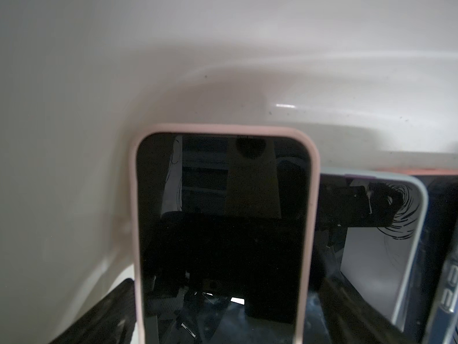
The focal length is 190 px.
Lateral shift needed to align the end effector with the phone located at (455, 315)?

12.8 centimetres to the right.

